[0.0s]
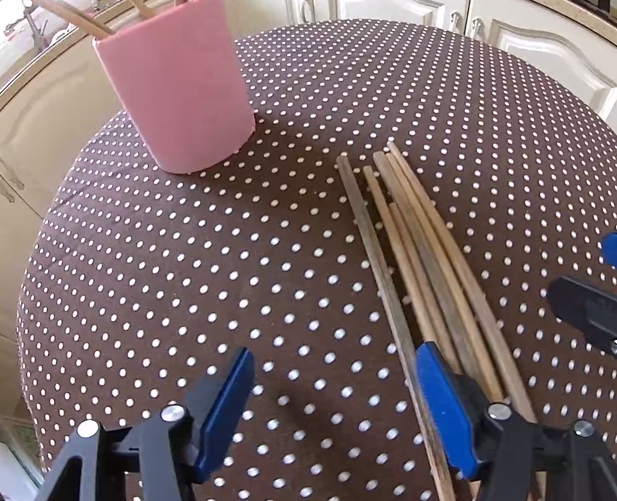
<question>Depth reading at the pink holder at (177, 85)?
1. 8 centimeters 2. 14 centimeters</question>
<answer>2</answer>
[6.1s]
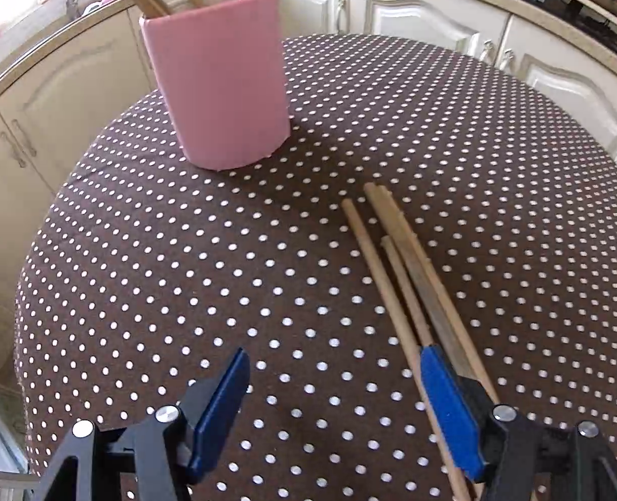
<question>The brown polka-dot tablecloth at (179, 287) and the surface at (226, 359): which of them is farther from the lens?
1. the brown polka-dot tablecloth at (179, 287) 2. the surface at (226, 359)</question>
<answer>1</answer>
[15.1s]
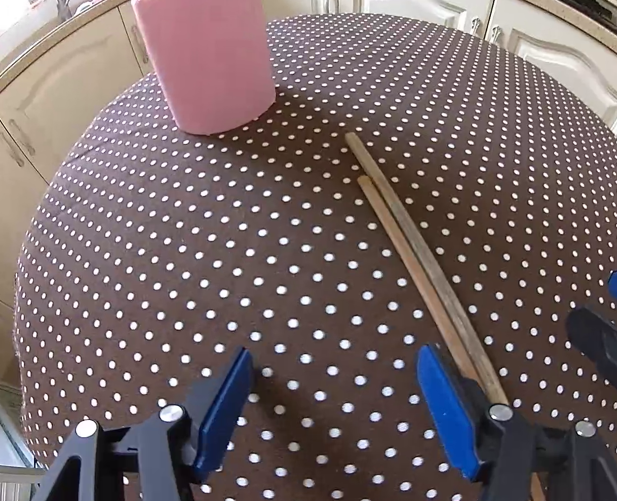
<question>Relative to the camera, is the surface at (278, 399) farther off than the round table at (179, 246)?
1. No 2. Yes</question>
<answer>1</answer>
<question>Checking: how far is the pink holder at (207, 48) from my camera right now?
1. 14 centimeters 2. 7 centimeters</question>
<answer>1</answer>
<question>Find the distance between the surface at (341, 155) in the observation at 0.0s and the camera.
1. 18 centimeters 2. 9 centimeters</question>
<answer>1</answer>
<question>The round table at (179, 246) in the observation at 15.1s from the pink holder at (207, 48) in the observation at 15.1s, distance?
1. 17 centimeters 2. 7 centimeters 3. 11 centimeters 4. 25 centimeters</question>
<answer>3</answer>
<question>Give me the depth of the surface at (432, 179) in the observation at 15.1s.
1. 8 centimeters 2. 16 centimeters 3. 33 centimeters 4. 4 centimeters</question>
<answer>2</answer>
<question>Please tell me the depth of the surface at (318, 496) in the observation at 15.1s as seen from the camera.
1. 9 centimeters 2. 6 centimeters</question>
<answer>1</answer>
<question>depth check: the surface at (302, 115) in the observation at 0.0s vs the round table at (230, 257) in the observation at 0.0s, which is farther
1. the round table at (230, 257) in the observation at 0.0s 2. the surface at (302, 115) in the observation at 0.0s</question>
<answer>2</answer>
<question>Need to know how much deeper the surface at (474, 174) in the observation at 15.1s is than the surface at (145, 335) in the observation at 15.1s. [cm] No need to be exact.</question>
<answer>3 centimeters</answer>
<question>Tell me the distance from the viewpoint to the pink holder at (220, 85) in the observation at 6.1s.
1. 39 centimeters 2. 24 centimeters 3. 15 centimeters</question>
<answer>3</answer>
